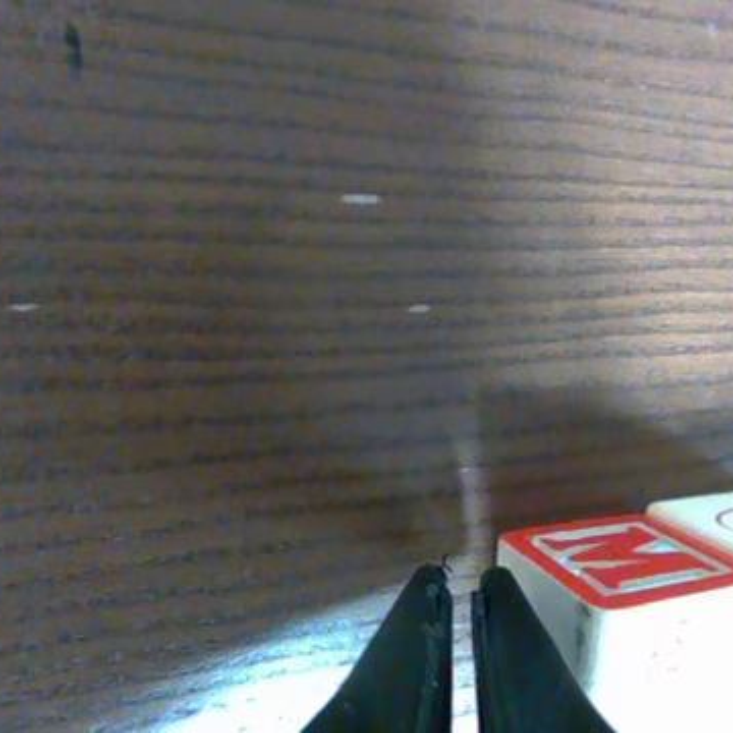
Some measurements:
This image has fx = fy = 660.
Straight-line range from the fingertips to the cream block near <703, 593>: 34 millimeters.
